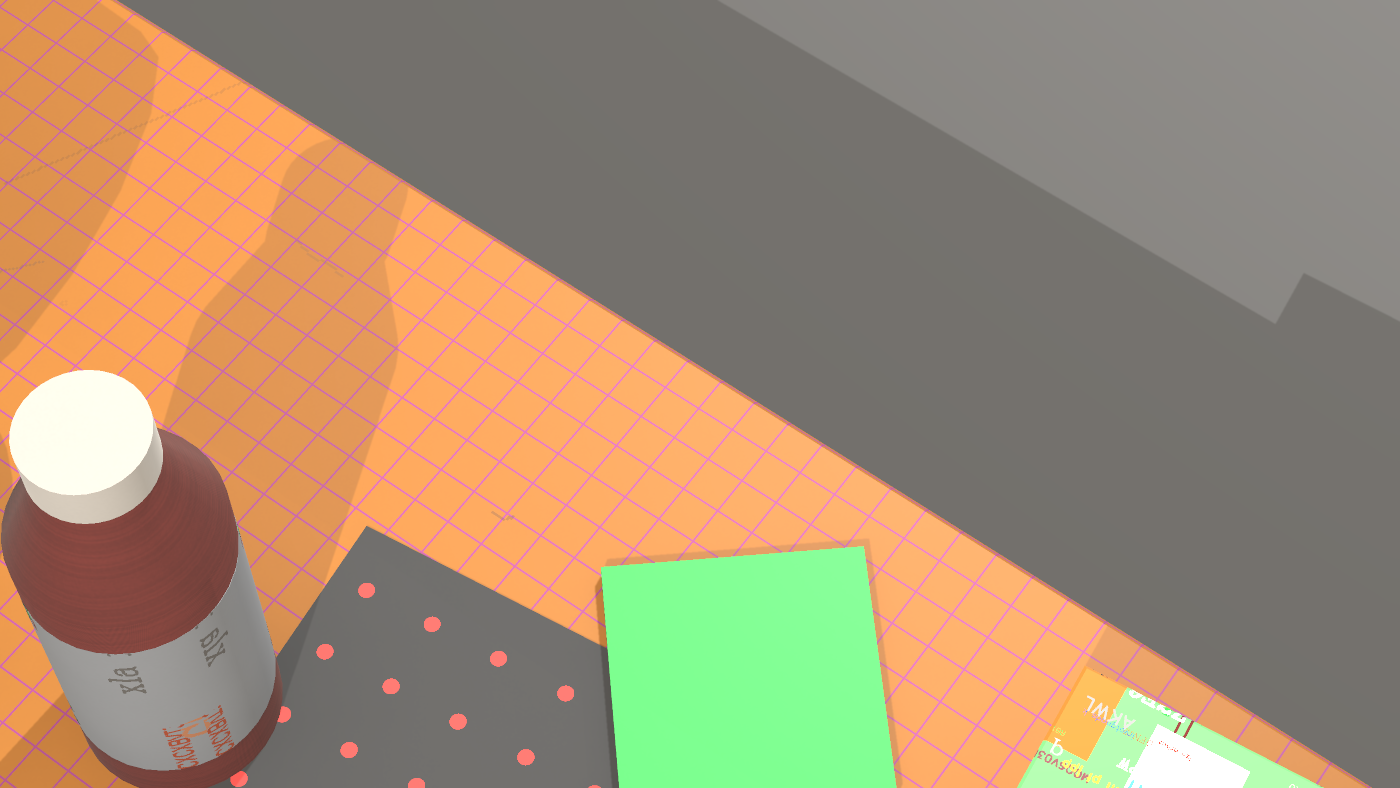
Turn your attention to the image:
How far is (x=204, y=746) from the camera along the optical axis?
0.679 meters

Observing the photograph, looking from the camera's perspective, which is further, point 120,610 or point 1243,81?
point 1243,81

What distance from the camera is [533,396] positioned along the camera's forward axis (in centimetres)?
75.5

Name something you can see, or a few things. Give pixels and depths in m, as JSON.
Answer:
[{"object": "bottle", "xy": [138, 585], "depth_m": 0.609}]

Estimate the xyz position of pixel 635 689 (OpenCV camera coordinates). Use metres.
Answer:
(-0.016, 0.074, 0.708)

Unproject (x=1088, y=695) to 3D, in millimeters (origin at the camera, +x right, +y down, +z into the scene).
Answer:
(87, 68, 633)

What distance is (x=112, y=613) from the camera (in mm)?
612

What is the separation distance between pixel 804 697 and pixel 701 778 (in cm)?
3.4

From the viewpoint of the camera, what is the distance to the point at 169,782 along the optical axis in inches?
27.24

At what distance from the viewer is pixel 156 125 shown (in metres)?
0.798

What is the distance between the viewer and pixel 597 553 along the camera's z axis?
0.732 m

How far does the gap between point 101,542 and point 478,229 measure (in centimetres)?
20.9

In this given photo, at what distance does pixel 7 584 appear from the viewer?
0.726 meters

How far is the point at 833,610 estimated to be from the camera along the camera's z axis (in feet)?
2.361

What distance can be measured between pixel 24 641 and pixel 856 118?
20.32 inches

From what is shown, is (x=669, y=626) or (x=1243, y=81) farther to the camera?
(x=1243, y=81)

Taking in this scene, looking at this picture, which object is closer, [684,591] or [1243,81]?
[684,591]

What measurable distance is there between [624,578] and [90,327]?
16.5cm
